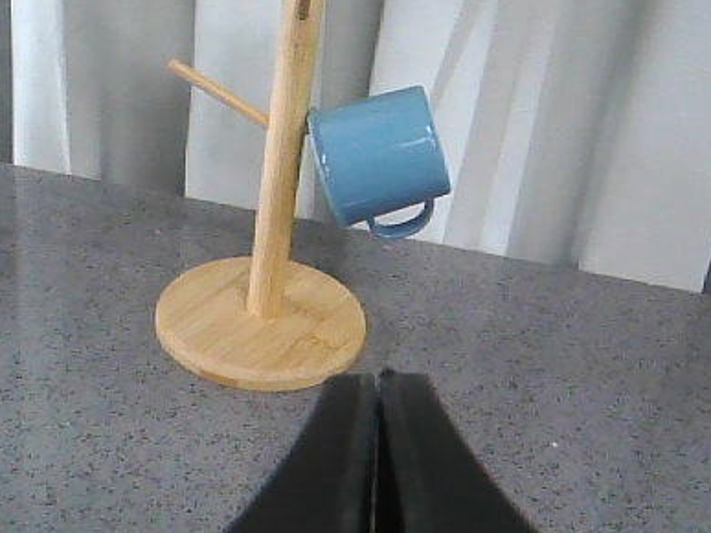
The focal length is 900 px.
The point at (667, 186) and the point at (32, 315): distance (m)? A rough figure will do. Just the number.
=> 0.44
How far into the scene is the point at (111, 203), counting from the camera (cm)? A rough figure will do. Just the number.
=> 68
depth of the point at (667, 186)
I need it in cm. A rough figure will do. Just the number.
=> 65
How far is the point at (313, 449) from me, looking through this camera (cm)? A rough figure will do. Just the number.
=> 9
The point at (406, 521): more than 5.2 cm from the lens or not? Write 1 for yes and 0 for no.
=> 1
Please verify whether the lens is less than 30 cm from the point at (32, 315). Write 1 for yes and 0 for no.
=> 0
